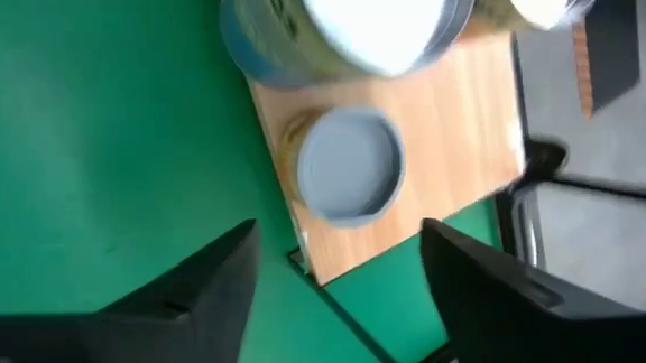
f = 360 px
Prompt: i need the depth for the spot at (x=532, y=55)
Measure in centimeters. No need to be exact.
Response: 156 cm

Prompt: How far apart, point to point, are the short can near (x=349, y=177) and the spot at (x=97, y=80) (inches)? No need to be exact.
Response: 6 in

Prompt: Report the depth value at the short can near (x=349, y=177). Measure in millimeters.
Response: 198 mm

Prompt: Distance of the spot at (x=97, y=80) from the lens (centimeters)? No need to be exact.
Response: 20 cm

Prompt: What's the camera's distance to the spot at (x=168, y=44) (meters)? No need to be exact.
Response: 0.21 m

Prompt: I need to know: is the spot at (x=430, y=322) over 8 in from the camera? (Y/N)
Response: Y

